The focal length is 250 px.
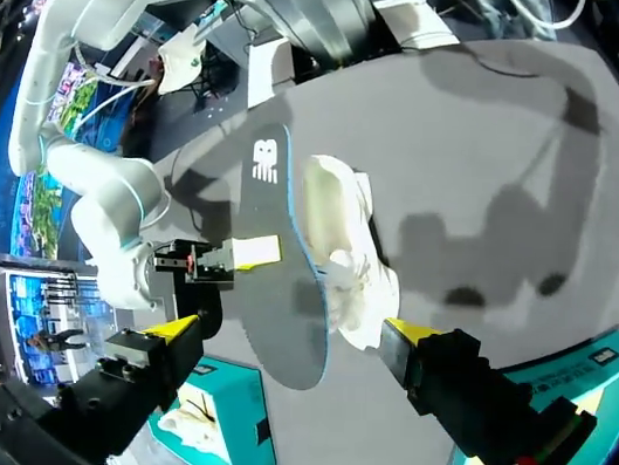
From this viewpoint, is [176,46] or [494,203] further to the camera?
[176,46]

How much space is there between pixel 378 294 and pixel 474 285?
157 mm

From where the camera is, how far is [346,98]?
43.7cm

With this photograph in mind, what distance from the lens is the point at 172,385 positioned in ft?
0.225

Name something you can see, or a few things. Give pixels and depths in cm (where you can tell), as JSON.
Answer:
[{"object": "insole", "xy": [276, 292], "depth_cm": 20.2}, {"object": "shoe", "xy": [345, 246]}]

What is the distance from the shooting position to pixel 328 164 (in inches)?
12.70

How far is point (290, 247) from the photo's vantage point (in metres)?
0.202

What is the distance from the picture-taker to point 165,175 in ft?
2.289

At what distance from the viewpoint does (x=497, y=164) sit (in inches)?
11.95

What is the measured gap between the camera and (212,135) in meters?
0.606

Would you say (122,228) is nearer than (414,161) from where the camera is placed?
Yes

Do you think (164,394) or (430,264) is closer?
(164,394)

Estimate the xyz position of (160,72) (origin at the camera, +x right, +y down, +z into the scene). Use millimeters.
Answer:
(-1921, -2103, 2298)

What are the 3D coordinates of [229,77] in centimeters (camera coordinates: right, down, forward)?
(-66.8, -132.0, 174.1)

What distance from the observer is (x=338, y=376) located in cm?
38.3

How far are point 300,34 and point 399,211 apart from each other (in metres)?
0.696

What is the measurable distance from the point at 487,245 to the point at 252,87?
37.85 inches

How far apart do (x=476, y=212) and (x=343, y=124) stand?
0.932ft
